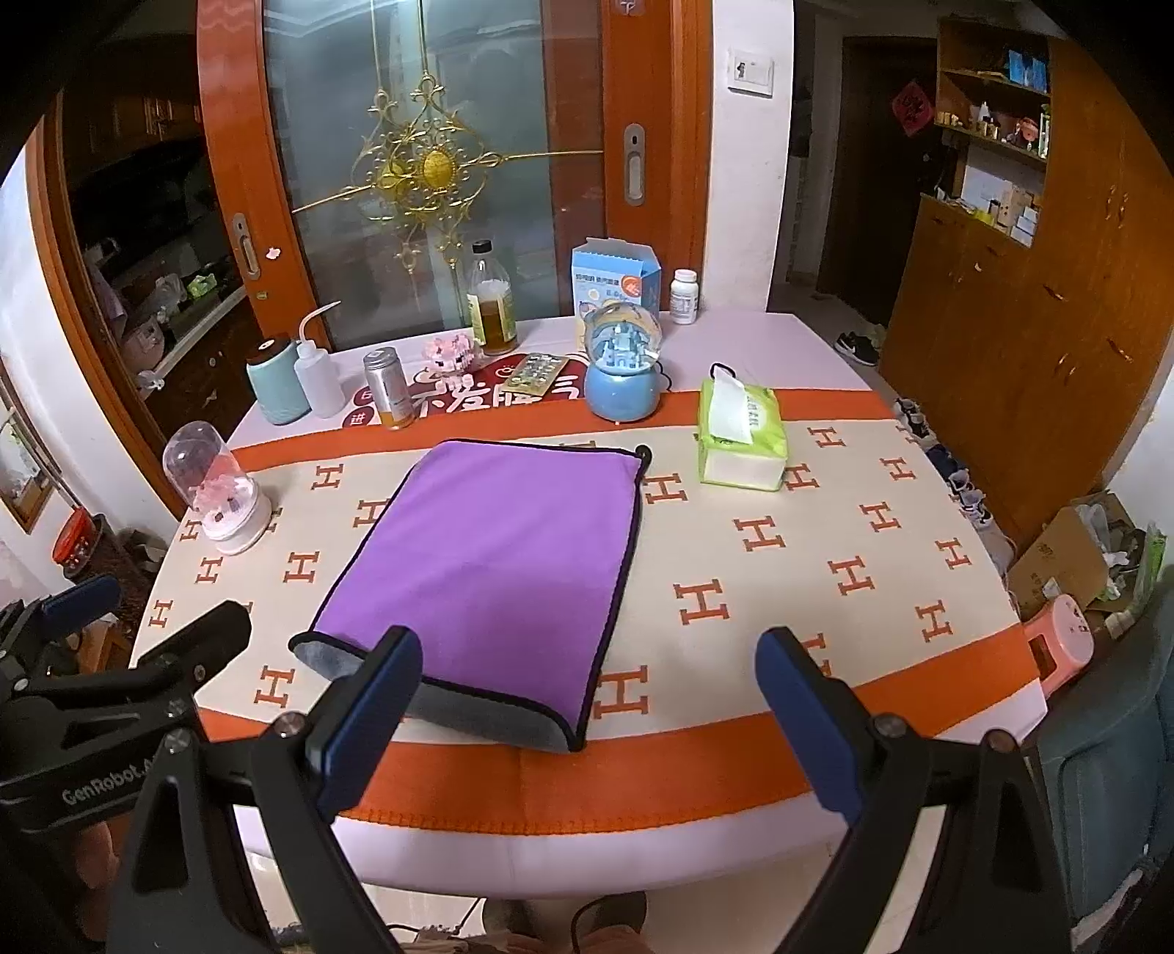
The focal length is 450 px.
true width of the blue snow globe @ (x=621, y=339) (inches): 3.4
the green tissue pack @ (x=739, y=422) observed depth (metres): 0.490
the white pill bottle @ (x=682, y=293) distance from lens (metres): 0.742
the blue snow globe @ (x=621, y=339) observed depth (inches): 20.8
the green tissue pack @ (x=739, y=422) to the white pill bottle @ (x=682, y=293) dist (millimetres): 384
